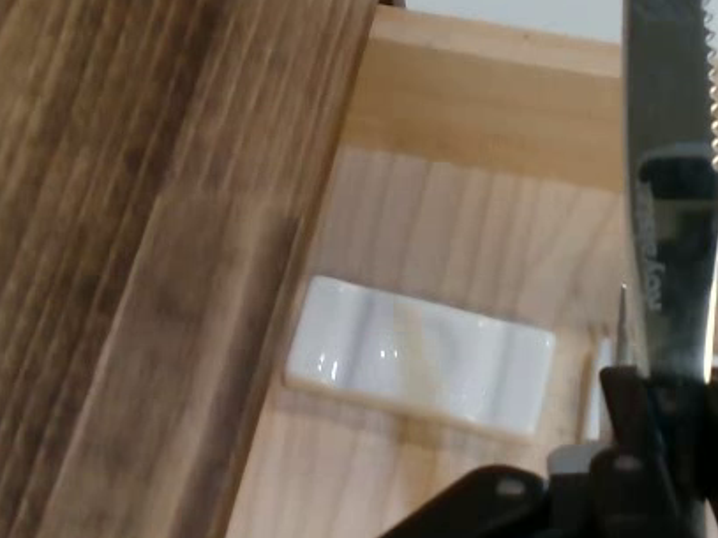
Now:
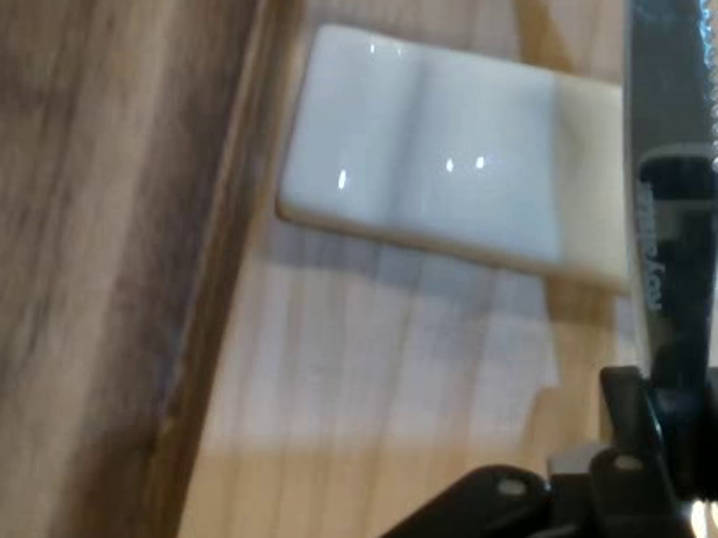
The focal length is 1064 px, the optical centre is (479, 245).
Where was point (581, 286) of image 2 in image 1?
[456, 429]
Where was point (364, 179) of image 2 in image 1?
[333, 362]
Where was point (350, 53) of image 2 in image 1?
[328, 291]
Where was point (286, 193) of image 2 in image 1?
[288, 371]
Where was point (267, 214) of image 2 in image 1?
[276, 383]
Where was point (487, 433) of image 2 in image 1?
[397, 515]
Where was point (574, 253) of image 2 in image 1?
[450, 407]
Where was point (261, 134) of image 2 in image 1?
[281, 332]
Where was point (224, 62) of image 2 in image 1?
[268, 300]
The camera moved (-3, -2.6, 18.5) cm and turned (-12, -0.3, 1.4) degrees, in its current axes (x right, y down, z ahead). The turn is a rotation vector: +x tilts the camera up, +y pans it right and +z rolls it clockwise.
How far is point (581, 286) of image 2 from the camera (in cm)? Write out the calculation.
Same point in image 1: (456, 429)
Lens distortion: small
Corrected for the turn = (456, 429) rotated by (12, 0.3, -1.4) degrees = (464, 205)
Disparity in x = 464 - 581 = -117 px
Pixels from centre = 464 - 479 = -15 px
Depth = (focal length * move right - pixels from centre * move ahead) / disparity = (1064 * (-3) - (-15) * 18.5) / (-117) = (-3192 - (-277.5)) / (-117) = -2914.5 / (-117) = 24.9 cm
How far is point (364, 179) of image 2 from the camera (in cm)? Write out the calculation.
Same point in image 1: (333, 362)
Lens distortion: small
Corrected for the turn = (333, 362) rotated by (12, 0.3, -1.4) degrees = (339, 142)
Disparity in y = 142 - 179 = -37 px
Pixels from centre = 142 - 245 = -103 px
Depth = (focal length * move down - pixels from centre * move ahead) / disparity = (1064 * (-2.6) - (-103) * 18.5) / (-37) = (-2766.4 - (-1905.5)) / (-37) = -860.9 / (-37) = 23.3 cm
